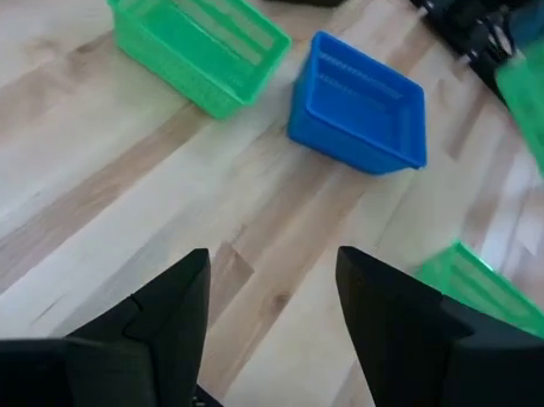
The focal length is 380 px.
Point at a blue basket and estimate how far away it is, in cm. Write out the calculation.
Location: (358, 105)
Opposite edges: (342, 161), (385, 66)
Size in pixels = √((385 − 342)² + (161 − 66)²) = 104 px
Physical size ≈ 12.1 cm
Distance from the camera = focal length × physical size ÷ size in pixels = 380 × 12.1 ÷ 104 = 44.2 cm
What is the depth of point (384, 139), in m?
0.472
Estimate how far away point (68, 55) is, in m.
0.346
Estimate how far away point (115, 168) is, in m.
0.329
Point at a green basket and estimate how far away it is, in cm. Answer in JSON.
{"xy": [463, 266], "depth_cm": 41.8}
